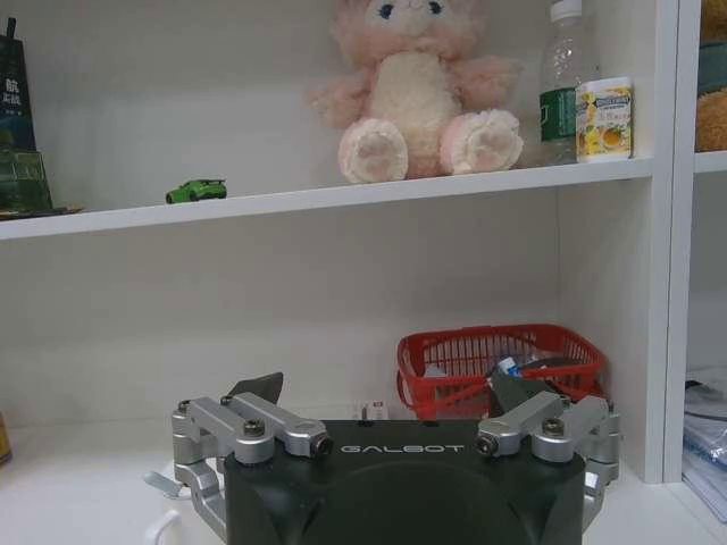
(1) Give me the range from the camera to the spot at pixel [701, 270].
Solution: roughly 67.1 cm
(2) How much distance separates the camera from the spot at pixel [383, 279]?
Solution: roughly 69.3 cm
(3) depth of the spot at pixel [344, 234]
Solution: roughly 68.2 cm
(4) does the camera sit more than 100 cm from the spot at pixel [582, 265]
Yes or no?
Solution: no
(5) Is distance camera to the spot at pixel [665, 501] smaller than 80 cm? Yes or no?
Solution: yes
